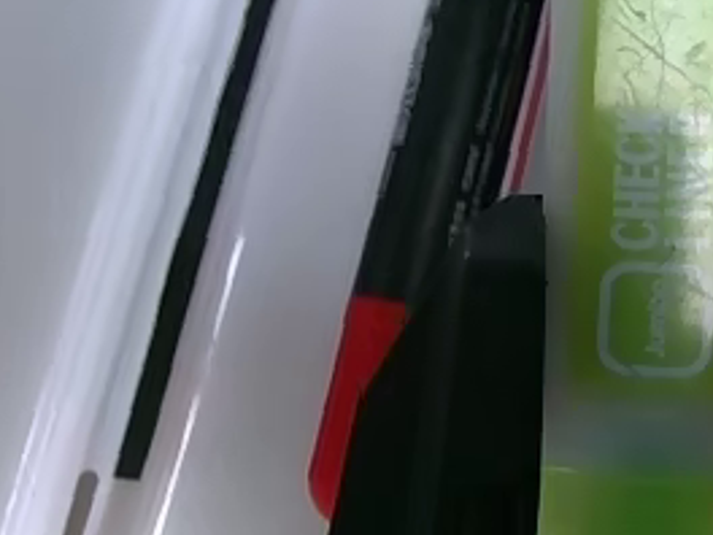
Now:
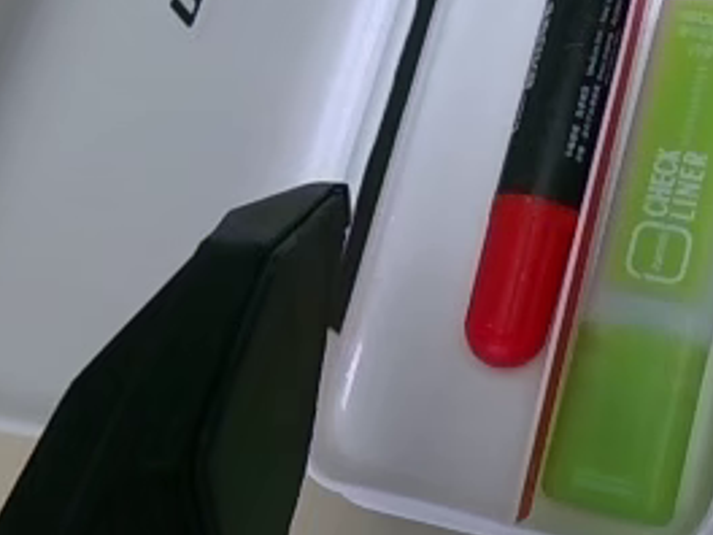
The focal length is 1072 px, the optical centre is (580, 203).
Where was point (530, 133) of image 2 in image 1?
[400, 212]
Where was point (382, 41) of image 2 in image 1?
[195, 69]
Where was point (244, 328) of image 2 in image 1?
on the gripper
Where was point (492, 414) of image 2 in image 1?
out of view
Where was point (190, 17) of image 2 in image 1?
out of view
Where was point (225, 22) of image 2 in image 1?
out of view
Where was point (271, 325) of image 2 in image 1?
on the gripper
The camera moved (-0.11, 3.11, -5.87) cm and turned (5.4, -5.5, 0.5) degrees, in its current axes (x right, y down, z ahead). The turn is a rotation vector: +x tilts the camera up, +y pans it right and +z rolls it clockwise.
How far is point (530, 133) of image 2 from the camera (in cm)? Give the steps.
In image 1: (400, 212)
Lens distortion: small
Without the rotation = (400, 212) rotated by (-5.4, 5.5, -0.5) degrees = (504, 314)
Disparity in y = 314 − 133 = 181 px
Pixels from centre = 314 − 203 = 111 px
Depth = (focal length × move down − pixels from centre × move ahead) ÷ disparity = (1072 × 3.11 − 111 × (-5.87)) ÷ 181 = (3333.92 − (-651.57)) ÷ 181 = 3985.49 ÷ 181 = 22.0 cm
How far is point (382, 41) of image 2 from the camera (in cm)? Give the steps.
In image 1: (195, 69)
Lens distortion: small
Without the rotation = (195, 69) rotated by (-5.4, 5.5, -0.5) degrees = (309, 176)
Disparity in y = 176 − 41 = 135 px
Pixels from centre = 176 − 203 = -27 px
Depth = (focal length × move down − pixels from centre × move ahead) ÷ disparity = (1072 × 3.11 − (-27) × (-5.87)) ÷ 135 = (3333.92 − 158.49) ÷ 135 = 3175.43 ÷ 135 = 23.5 cm
